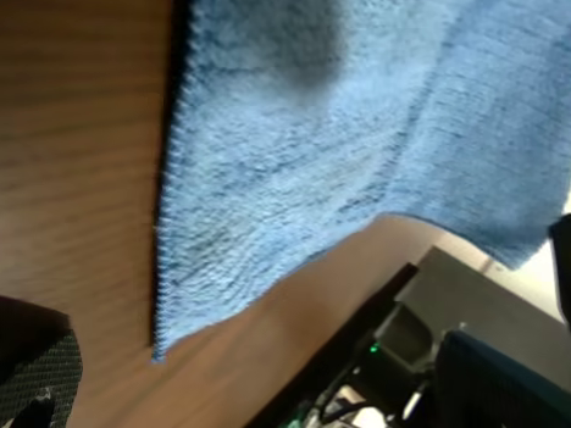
<question>Robot self-check: advance 8 in in gripper direction; still short of the blue cloth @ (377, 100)? Answer in JSON.</question>
<answer>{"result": false}</answer>
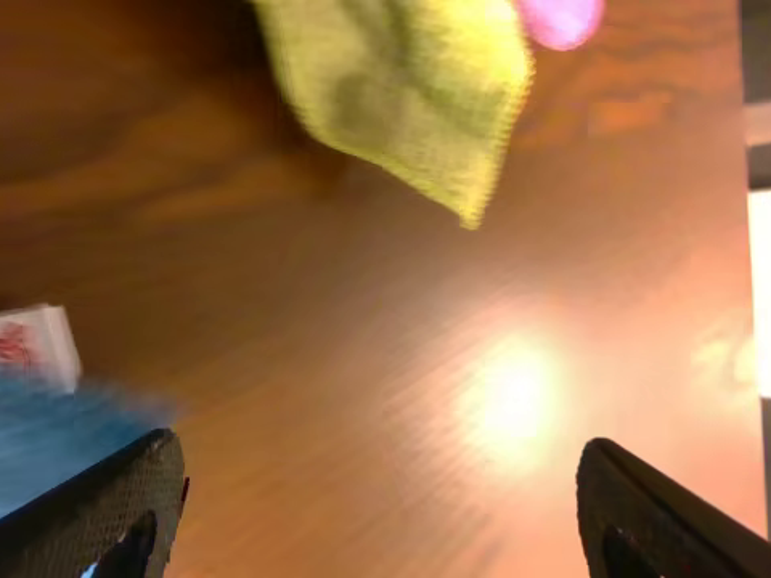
<question>Robot self-check: advance 6 in in gripper direction; still short of the light green cloth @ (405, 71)? Answer in JSON.</question>
<answer>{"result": false}</answer>
